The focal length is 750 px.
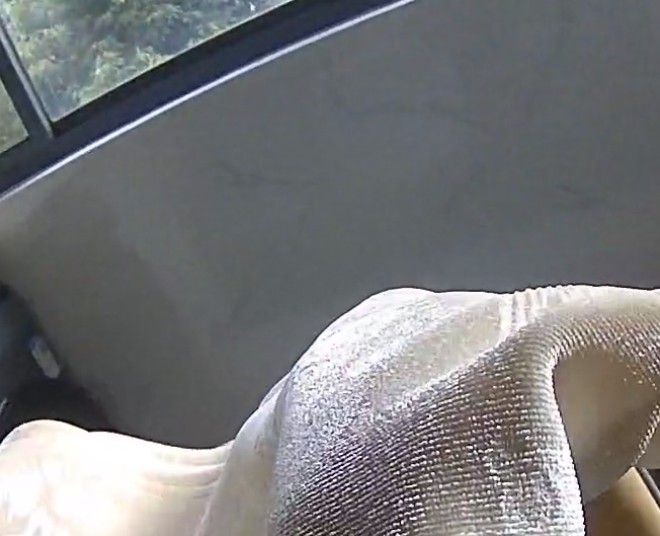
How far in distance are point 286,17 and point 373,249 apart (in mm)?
512

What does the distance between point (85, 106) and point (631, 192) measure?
120.3 cm

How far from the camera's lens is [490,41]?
1.378 metres

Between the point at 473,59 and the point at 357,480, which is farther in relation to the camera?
the point at 473,59

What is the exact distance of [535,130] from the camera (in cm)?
143.3

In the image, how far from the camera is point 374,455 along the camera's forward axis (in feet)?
0.292

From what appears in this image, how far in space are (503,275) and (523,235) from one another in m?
0.095

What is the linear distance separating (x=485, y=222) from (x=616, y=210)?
0.274 metres

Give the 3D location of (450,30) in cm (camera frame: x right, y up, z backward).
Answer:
(22.1, 44.9, -138.0)

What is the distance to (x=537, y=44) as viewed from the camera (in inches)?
53.86

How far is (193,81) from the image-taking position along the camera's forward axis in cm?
158.4

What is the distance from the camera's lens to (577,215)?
58.68 inches

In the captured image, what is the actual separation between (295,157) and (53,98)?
628 mm

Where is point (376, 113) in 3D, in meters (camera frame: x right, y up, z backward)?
(0.086, 0.299, -1.458)

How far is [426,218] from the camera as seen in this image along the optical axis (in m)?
1.529

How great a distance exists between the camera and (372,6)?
1.453 meters

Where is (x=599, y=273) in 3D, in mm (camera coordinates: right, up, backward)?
(563, -5, -1532)

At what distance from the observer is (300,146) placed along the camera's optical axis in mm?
1499

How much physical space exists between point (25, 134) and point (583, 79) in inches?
49.55

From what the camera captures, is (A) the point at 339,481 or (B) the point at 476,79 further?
(B) the point at 476,79
